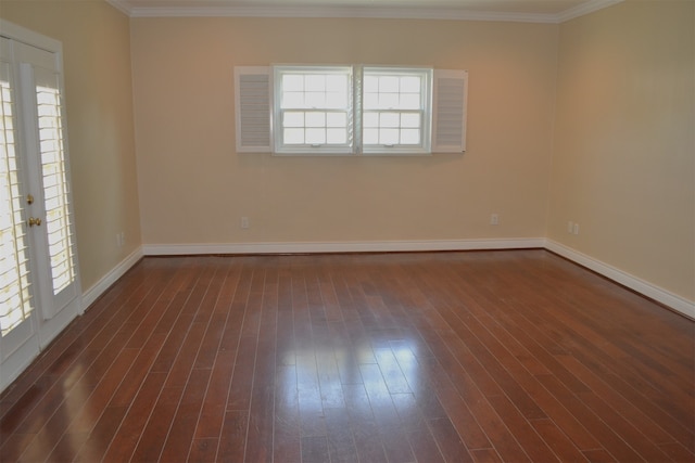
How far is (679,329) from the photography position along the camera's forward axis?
387 centimetres

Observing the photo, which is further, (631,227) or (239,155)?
(239,155)

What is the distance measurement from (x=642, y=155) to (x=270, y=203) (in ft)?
12.2

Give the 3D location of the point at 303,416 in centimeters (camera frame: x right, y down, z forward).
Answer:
(-23, 96, 269)

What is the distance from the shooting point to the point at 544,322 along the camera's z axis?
158 inches

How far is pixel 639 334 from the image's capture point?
377cm

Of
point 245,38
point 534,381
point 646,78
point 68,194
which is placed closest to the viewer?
point 534,381

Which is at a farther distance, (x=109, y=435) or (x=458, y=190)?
(x=458, y=190)

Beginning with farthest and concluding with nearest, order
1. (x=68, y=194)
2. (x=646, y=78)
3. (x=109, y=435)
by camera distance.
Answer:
(x=646, y=78) > (x=68, y=194) > (x=109, y=435)

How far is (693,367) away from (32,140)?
14.2ft

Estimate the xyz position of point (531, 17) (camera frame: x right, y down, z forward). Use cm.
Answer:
(205, -239, 584)

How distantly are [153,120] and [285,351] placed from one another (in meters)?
3.43

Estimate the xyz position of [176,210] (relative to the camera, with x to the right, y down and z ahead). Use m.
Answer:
(-1.92, -0.23, 5.86)

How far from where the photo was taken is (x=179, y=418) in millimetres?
2668

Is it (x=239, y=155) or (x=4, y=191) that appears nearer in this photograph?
(x=4, y=191)

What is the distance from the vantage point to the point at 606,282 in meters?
5.04

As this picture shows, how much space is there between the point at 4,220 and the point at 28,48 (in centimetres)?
113

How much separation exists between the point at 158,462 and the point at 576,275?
4.35m

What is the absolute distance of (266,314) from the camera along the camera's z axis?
13.6 ft

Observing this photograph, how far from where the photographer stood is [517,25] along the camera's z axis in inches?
231

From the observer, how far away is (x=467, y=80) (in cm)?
587

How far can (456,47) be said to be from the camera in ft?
19.1

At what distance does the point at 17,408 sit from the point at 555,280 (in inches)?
176
